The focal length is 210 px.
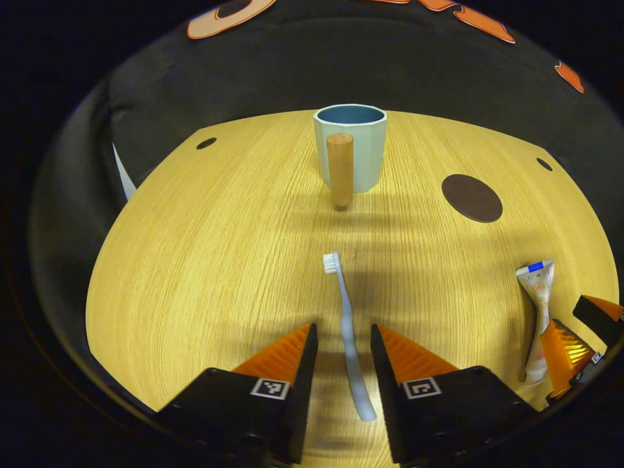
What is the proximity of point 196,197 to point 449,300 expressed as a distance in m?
0.352

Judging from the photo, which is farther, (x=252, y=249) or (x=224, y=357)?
(x=252, y=249)

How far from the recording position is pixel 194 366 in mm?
138

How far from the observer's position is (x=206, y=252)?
21.3 cm

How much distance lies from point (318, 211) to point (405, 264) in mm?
111

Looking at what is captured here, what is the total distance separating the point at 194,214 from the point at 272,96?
43.2cm

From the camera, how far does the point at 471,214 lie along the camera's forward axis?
0.190 m

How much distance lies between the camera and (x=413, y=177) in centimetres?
23.8

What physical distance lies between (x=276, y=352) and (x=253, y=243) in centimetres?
13.4

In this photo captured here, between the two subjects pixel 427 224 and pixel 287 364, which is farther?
pixel 427 224

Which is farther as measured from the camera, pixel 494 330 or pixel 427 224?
pixel 427 224

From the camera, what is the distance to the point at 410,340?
0.334 feet

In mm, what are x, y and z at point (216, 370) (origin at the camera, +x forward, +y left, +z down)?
(69, 47, 70)

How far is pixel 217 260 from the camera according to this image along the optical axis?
20.5 centimetres

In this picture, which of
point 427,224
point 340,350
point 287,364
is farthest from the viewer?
point 427,224

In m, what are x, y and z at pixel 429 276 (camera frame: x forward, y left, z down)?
(0.160, -0.104, 0.044)

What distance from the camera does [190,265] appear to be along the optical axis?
0.679ft

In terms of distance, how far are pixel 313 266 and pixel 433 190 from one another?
17.9cm

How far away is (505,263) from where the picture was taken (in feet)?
0.485

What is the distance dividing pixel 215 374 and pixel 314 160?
295 millimetres

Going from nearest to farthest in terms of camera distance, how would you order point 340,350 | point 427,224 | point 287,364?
point 287,364 < point 340,350 < point 427,224

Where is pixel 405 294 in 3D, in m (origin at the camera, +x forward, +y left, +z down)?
(0.156, -0.078, 0.058)

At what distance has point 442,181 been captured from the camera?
22.9 cm
